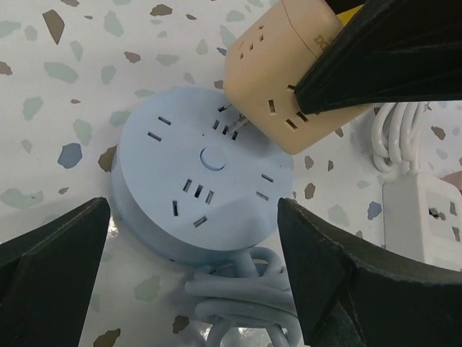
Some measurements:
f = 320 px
1. If the robot must leave behind whichever item appears nearer the top of the photo, which of the white power strip or the plug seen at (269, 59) does it take?
1. the white power strip
2. the plug
1.
2. If a cloth were dragged sideways across the view toward the right, which would be the final one it met, the plug or the white power strip?
1. the white power strip
2. the plug
1.
3. If the rule is 'grab the plug unless it is closer to the camera than the white power strip', should the plug be grabbed?
1. yes
2. no
2.
4. If the white power strip is going to bump into the plug by moving sideways, it has to move which way in the picture, left or right?
1. right
2. left
2.
5. If the photo were rotated 90 degrees clockwise, which would be further left: the plug or the round blue socket hub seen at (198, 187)?
1. the plug
2. the round blue socket hub
2.
6. Assuming the white power strip and the plug were identical in real size, which would cover fewer pixels, the white power strip or the plug?
1. the plug
2. the white power strip
2.
